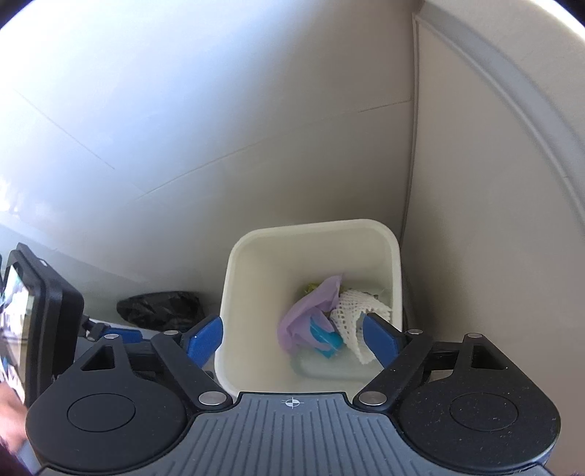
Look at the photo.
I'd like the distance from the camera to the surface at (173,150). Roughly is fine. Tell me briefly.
From the lens, the surface at (173,150) is about 25 cm away.
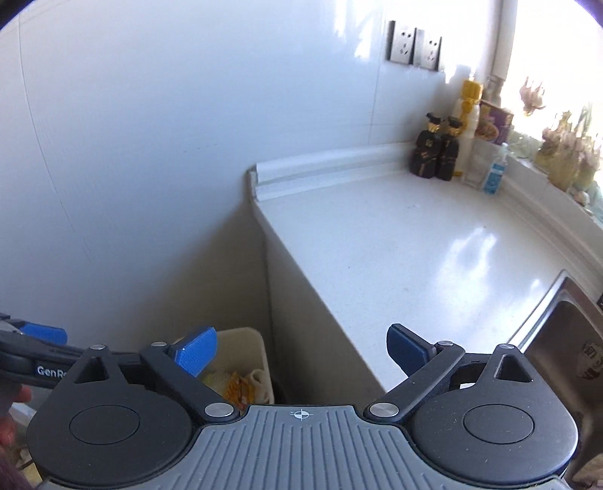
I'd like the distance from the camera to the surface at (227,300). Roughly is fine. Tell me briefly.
From the lens, the surface at (227,300) is about 62 cm away.
